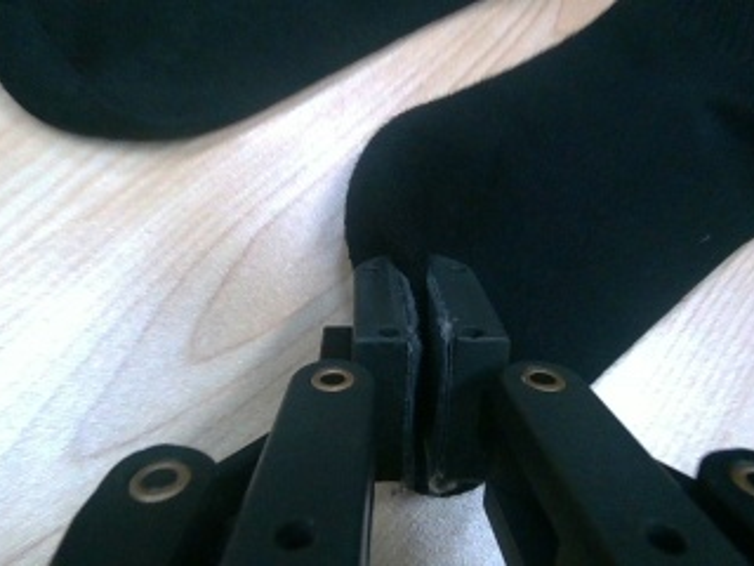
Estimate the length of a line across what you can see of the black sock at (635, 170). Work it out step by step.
Physical span ≈ 7.9 cm
Opposite edges: (545, 55), (711, 267)
Apparent span = √((711 - 545)² + (267 - 55)²) = 269 px
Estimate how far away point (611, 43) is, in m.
0.162
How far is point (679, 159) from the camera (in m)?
0.139
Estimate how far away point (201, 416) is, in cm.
10.6
